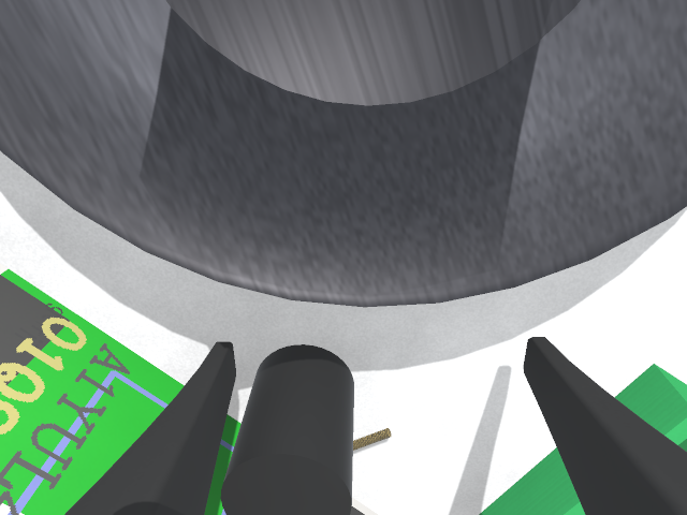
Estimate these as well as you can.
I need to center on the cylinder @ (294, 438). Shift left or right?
Left.
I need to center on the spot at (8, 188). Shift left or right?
Left.
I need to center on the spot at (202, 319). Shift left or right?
Left.
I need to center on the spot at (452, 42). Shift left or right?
Right.
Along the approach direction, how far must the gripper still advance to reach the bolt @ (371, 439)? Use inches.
Approximately 0.4in.
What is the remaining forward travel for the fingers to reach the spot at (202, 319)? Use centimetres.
Approximately 1.5cm.
